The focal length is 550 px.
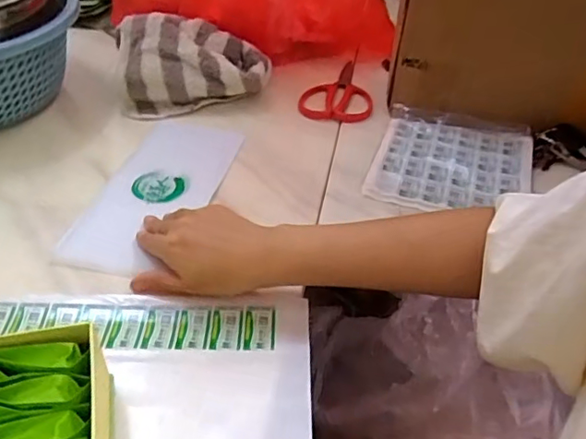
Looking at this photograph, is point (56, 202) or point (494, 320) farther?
point (56, 202)

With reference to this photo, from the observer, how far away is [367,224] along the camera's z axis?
451mm

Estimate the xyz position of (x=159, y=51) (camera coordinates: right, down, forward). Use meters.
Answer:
(-0.168, -0.212, 0.697)

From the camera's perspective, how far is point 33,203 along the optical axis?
0.565m

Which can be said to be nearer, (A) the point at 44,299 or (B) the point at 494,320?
(B) the point at 494,320

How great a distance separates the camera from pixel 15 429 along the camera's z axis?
320mm

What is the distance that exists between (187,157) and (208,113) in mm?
109

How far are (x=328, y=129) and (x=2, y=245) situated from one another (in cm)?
39.0

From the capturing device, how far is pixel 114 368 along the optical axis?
41.7 centimetres

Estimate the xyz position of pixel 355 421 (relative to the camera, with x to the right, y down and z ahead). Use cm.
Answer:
(10.5, 33.6, 91.5)

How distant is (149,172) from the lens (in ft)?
1.984

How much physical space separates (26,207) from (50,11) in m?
0.283

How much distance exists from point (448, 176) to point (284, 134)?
8.16 inches

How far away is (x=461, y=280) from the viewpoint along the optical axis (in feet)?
1.423

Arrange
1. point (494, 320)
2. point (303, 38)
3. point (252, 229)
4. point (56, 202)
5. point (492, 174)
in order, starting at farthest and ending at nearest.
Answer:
point (303, 38)
point (492, 174)
point (56, 202)
point (252, 229)
point (494, 320)

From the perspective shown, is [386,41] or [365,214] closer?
[365,214]

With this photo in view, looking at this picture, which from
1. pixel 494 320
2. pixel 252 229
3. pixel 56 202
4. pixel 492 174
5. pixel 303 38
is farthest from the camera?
pixel 303 38

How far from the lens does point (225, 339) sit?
0.448m

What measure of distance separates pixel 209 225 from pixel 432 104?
14.98 inches

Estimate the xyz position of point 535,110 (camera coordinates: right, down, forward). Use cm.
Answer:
(28.8, -13.0, 65.1)

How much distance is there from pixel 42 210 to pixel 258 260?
253 mm

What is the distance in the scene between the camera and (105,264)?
0.502 meters

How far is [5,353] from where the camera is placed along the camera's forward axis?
1.175 ft
